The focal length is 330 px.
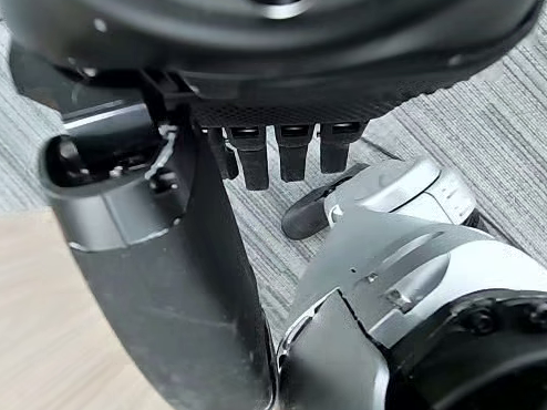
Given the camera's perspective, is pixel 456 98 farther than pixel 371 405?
Yes

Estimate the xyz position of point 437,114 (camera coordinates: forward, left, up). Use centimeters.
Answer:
(58.7, -27.8, 15.3)

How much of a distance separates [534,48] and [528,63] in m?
0.024

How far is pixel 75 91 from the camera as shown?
55 millimetres

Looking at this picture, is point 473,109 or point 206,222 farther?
point 473,109

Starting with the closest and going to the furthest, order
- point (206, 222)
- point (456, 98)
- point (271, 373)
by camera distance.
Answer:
point (206, 222)
point (271, 373)
point (456, 98)

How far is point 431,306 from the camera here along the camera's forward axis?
4.26 inches

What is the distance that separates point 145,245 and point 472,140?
25.92 inches

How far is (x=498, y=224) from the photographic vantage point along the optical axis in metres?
0.619

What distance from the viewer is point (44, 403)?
10.86 inches

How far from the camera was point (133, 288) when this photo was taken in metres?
0.061

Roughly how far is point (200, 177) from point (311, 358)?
3.38 inches

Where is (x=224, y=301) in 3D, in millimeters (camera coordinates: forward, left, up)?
(73, 11, -22)

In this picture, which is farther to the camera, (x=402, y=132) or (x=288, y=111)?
(x=402, y=132)

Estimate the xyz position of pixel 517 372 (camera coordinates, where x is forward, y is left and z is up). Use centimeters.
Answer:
(7.4, -5.3, -3.7)

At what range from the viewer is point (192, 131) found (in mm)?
63

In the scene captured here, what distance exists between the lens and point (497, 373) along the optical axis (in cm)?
7.6

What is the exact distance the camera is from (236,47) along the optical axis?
47 millimetres

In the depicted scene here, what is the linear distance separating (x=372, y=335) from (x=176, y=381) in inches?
2.39

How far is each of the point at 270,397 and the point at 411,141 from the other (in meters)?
0.572

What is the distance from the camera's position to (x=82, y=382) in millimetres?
315

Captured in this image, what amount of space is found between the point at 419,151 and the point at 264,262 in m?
0.345

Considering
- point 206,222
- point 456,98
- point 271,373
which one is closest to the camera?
point 206,222
